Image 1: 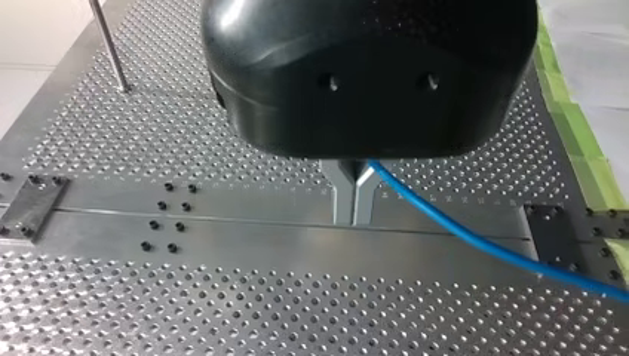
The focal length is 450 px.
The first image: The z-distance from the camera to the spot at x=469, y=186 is 58.9 cm.
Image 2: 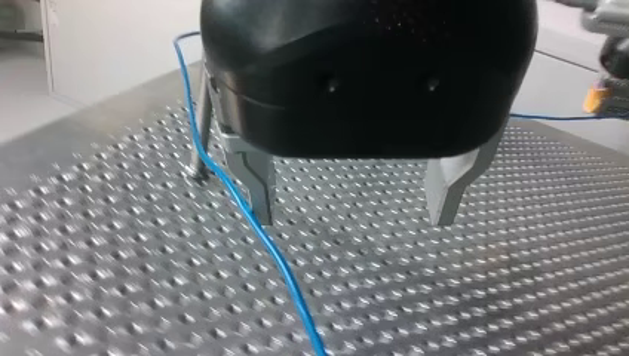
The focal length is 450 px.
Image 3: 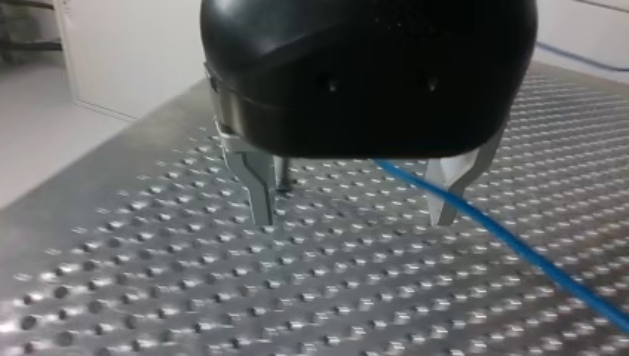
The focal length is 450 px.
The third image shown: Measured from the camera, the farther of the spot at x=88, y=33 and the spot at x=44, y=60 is the spot at x=44, y=60.
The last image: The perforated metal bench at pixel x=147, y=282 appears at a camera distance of 23.7 cm.
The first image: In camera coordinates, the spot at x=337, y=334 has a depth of 45.4 cm.
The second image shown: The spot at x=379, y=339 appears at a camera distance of 28.8 cm.
